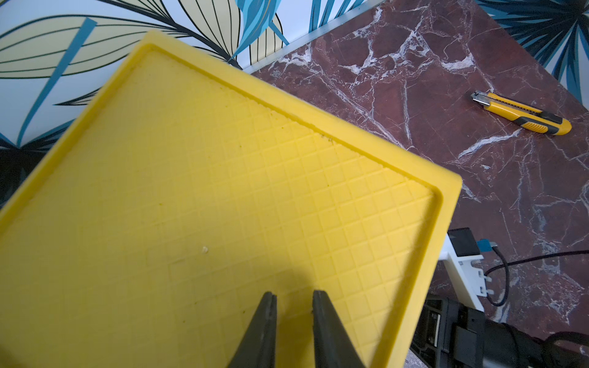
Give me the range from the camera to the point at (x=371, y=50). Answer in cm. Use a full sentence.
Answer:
From where the picture was taken, the point at (x=371, y=50) is about 40.1 cm away.
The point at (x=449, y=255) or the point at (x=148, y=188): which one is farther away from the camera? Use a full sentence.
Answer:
Between the point at (x=449, y=255) and the point at (x=148, y=188), the greater distance from the camera belongs to the point at (x=449, y=255).
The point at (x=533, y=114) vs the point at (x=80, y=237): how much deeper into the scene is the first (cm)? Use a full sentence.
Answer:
How much farther the point at (x=533, y=114) is than the point at (x=80, y=237) from the camera: 23.7 cm.
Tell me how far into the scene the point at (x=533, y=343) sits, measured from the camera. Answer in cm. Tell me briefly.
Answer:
The point at (x=533, y=343) is at a depth of 19.9 cm.
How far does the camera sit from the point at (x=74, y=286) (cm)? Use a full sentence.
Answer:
The range from the camera to the point at (x=74, y=286) is 10.5 cm.
